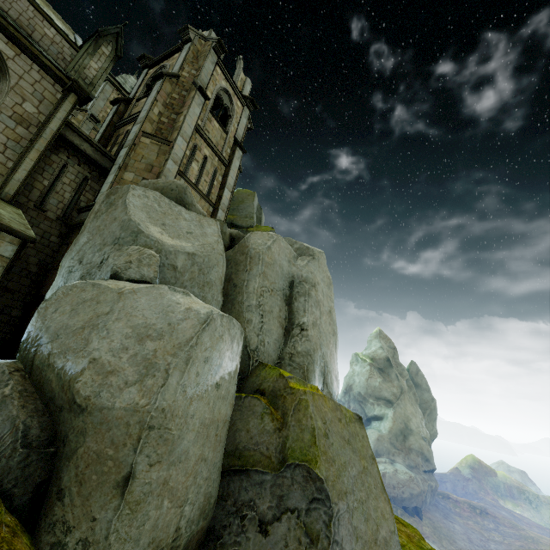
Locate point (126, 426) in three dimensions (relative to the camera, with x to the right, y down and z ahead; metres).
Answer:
(-2.42, 2.48, 4.50)

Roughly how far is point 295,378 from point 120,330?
602 centimetres

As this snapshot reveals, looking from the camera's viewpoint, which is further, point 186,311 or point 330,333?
point 330,333

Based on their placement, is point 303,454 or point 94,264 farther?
point 94,264

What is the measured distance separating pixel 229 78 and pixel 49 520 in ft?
76.2

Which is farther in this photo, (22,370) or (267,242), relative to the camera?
(267,242)

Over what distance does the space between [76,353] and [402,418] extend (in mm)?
55417

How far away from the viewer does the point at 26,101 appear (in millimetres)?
10883

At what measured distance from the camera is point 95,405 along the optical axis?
14.9 feet

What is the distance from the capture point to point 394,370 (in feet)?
179

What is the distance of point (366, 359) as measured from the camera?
5803 centimetres

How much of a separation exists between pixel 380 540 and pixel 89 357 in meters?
8.37

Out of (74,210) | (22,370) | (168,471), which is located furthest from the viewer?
(74,210)

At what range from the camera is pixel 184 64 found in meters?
17.0

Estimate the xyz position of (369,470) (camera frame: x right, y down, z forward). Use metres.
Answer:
(2.82, 5.85, 8.23)

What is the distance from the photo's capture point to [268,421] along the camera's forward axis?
7777 millimetres

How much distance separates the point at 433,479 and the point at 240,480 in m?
52.0

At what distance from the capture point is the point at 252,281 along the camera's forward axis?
11.7m

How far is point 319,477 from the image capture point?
22.2 ft

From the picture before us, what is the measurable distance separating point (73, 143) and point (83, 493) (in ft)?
45.2

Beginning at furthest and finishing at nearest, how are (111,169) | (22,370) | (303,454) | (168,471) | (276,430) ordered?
(111,169), (276,430), (303,454), (22,370), (168,471)

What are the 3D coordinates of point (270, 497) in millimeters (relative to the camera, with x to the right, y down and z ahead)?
(-115, 5409, 6695)

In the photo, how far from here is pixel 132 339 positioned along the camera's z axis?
532 centimetres
